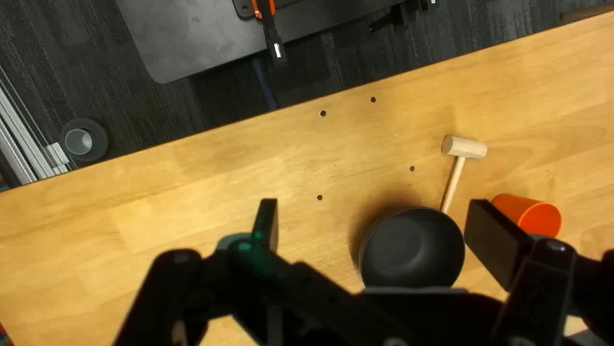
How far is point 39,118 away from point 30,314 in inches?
35.08

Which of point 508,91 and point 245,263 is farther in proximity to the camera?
point 508,91

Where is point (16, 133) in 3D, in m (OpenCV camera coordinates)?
(-0.964, -0.134, 1.165)

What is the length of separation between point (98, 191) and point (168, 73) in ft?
0.828

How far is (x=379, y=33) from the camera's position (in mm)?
1282

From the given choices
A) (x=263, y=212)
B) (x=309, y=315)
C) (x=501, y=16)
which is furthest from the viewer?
(x=501, y=16)

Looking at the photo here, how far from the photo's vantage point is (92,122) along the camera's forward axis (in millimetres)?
1190

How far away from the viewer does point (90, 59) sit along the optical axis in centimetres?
116.1

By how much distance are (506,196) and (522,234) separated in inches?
21.77

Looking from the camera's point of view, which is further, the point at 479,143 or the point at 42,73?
the point at 42,73

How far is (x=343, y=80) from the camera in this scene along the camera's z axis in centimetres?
130.3

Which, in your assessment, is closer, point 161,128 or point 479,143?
point 479,143

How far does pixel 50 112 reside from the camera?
46.42 inches

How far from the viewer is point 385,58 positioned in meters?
1.306

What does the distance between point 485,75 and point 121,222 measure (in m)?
0.607

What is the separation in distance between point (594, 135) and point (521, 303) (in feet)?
2.308

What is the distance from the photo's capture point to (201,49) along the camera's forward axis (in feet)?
2.093

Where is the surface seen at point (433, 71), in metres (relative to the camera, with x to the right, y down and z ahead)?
(0.194, -0.160, 0.547)

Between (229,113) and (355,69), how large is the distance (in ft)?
1.606

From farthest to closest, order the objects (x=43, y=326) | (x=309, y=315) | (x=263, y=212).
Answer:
(x=43, y=326) > (x=263, y=212) > (x=309, y=315)

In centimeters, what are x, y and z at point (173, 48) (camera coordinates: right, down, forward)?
(-24.2, -22.6, 63.1)

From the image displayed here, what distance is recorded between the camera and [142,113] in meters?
1.225

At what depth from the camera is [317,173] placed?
21.89 inches
